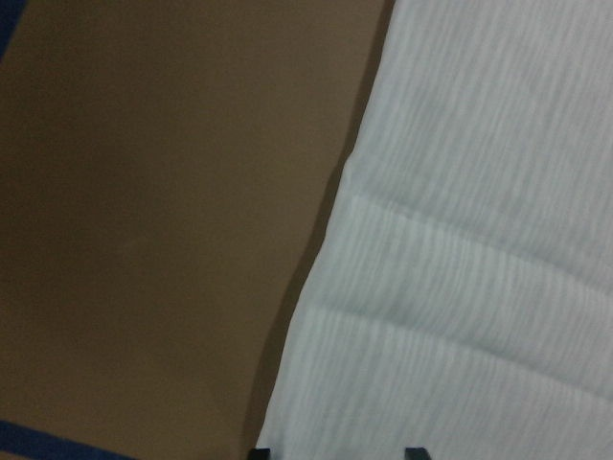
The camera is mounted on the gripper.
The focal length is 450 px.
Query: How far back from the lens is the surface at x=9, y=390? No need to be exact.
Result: ~15 centimetres
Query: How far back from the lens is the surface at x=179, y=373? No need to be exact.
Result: ~16 centimetres
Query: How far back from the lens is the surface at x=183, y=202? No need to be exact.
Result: ~15 centimetres
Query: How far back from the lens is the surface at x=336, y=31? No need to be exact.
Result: ~16 centimetres
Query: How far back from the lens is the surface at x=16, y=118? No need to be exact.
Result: ~14 centimetres
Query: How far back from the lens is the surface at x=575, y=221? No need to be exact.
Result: ~18 centimetres
